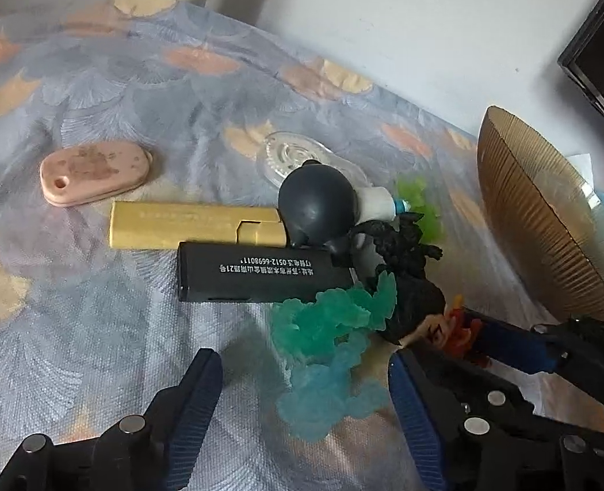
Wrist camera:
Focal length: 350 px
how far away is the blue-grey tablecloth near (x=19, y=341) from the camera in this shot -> 0.096 m.
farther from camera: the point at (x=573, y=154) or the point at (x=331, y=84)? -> The point at (x=573, y=154).
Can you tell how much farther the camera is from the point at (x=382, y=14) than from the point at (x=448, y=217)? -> 0.057 m.
